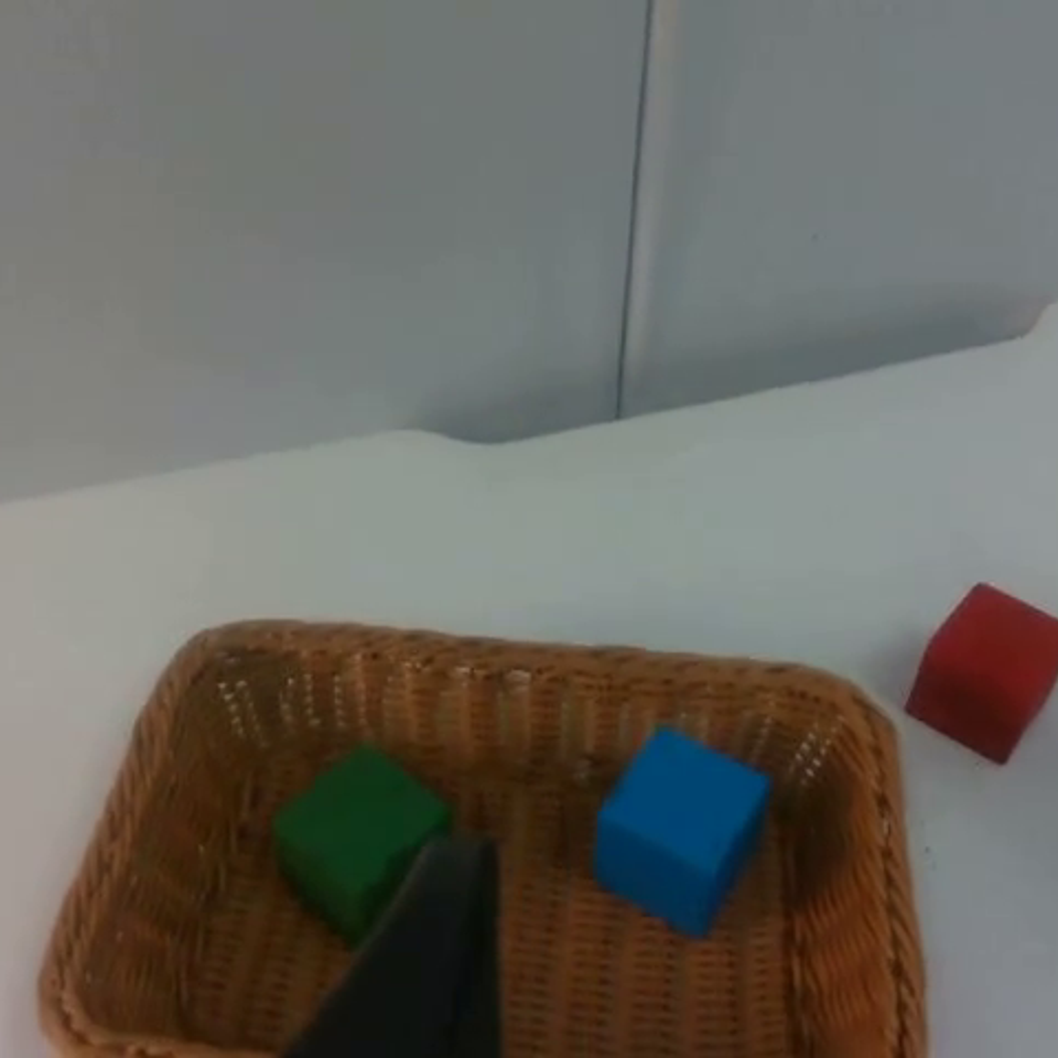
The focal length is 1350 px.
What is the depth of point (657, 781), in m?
0.512
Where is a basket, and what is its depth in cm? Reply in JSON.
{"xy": [186, 953], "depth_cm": 51.3}
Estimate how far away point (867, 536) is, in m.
0.703
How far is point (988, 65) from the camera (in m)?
0.714
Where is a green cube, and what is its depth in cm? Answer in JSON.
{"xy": [353, 836], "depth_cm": 49.5}
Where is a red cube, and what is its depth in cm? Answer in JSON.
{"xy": [990, 671], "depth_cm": 57.5}
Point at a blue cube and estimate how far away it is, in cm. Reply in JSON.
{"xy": [682, 816], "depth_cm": 50.2}
